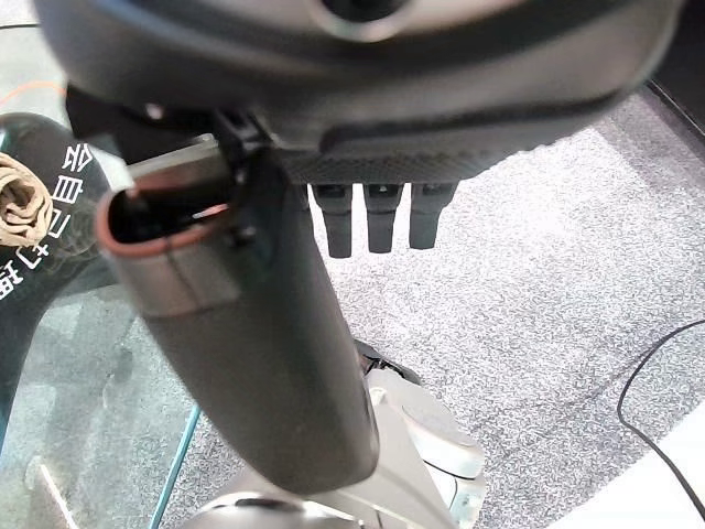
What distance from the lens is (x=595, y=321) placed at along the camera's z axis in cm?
55.7

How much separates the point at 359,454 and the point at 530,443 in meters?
0.566

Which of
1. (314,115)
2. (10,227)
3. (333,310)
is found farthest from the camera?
(10,227)

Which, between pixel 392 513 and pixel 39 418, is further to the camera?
pixel 39 418

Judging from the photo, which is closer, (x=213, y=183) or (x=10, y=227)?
(x=213, y=183)

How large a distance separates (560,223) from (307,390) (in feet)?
2.114

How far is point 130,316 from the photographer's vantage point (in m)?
0.634

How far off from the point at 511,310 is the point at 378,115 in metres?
0.587

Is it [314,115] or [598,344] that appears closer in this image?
[314,115]

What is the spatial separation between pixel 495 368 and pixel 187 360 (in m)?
0.572

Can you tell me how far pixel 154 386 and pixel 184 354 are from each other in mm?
652

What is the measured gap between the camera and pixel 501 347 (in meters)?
0.560

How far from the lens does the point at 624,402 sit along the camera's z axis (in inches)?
21.11

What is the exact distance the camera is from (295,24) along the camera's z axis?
0.142 ft

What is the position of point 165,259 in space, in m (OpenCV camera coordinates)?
(-0.031, -0.003, 0.055)

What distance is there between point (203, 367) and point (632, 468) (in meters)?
0.708

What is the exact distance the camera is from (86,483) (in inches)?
23.01

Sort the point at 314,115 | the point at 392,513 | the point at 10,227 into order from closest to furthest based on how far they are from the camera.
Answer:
the point at 314,115, the point at 392,513, the point at 10,227

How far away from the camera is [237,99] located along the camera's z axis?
0.051 meters

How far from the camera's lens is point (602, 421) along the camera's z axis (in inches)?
21.13

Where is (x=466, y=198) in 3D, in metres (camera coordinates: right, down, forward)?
(0.205, -0.140, 0.615)

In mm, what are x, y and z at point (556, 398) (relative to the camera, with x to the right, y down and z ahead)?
(326, 199, 544)

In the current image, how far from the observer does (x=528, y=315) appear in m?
0.567
